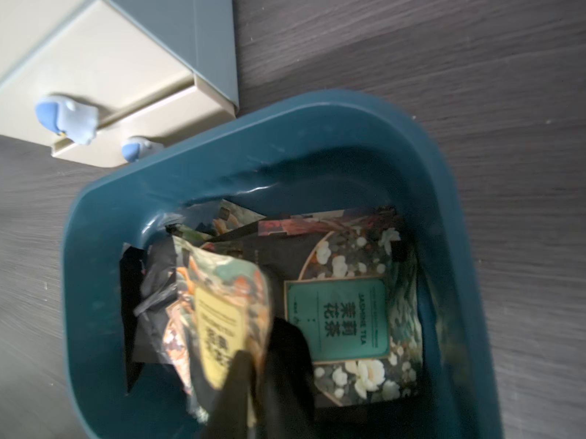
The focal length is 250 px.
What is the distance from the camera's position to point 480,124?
138 mm

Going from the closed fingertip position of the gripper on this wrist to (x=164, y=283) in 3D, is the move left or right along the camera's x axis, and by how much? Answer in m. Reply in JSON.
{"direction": "left", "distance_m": 0.069}

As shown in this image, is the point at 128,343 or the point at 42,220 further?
the point at 42,220

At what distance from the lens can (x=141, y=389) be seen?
178mm

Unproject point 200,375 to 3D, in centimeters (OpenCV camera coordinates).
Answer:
(-4.7, 7.3, 11.9)

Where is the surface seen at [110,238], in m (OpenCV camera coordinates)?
(-0.154, 0.015, 0.189)

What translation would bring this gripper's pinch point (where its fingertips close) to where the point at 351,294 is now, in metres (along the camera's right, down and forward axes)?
(0.038, -0.018, 0.027)

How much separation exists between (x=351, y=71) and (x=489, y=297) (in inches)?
5.47

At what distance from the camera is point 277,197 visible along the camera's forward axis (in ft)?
0.558

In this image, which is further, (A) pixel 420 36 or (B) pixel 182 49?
(A) pixel 420 36

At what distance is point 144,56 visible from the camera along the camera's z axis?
0.114m

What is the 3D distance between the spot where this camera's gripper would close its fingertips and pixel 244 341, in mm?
11

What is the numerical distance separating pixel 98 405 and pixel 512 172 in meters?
0.285

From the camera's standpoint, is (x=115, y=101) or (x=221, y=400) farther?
(x=115, y=101)

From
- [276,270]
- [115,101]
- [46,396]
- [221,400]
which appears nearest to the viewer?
[221,400]

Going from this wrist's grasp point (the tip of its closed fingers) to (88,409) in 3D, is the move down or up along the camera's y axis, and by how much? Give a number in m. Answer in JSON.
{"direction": "down", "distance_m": 0.074}

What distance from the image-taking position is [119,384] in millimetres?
174

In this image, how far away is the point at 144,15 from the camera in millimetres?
105

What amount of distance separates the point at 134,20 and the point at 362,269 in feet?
0.481

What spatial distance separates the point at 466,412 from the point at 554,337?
0.072m

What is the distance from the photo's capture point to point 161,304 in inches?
5.60

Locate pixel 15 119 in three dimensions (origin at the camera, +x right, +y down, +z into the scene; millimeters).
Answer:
(-192, -65, 148)

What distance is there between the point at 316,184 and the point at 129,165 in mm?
118

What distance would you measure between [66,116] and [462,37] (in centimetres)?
22.5

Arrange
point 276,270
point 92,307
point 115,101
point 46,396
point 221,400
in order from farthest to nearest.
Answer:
point 46,396
point 92,307
point 115,101
point 276,270
point 221,400

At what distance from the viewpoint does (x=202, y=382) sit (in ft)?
0.388

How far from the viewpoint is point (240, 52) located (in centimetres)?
19.0
